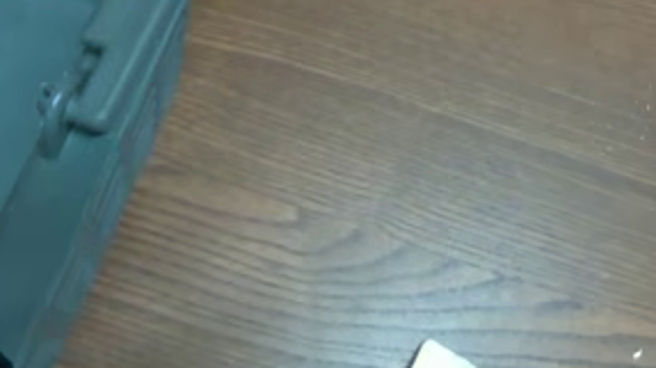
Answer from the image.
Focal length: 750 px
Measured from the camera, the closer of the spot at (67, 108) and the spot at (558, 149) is the spot at (67, 108).
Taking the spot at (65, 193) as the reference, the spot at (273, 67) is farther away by 12.1 inches.
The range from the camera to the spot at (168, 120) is 18.1 inches.
